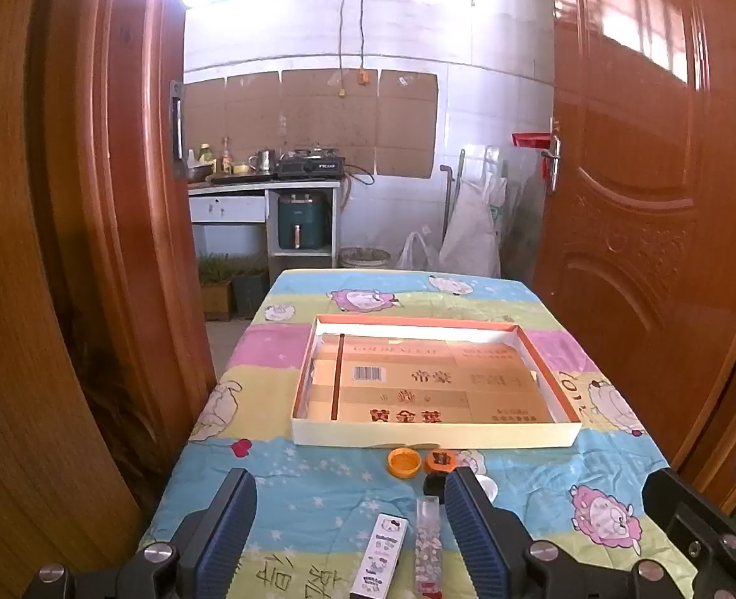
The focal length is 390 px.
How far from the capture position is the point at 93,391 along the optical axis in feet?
0.814

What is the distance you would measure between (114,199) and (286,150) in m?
2.090

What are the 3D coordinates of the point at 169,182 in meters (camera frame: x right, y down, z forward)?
(-0.177, -0.115, 0.312)

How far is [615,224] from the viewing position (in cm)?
80.4

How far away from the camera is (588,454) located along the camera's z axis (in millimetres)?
344

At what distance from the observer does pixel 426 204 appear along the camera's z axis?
223.4cm

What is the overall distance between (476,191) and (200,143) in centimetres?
163.3

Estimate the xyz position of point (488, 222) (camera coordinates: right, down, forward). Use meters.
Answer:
(0.510, -0.343, 1.582)

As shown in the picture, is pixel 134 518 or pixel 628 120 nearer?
pixel 134 518

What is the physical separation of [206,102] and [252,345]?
214.8cm

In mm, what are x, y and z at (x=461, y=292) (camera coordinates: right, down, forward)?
(183, -16, 750)

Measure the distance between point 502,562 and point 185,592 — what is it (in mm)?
68

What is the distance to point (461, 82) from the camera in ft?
6.593

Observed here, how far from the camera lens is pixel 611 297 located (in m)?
0.825

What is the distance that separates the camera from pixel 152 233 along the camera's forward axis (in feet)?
0.990

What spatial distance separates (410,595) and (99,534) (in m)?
0.239

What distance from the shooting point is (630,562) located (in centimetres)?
21.7

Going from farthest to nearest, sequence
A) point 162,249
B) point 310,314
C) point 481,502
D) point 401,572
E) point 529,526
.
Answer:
point 310,314 > point 162,249 > point 529,526 > point 401,572 > point 481,502

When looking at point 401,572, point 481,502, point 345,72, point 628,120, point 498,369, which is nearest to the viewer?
point 481,502

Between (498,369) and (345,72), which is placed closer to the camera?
(498,369)

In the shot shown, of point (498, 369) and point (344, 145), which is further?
point (344, 145)

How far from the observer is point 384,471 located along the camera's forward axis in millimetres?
323

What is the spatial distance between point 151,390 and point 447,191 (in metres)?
2.140
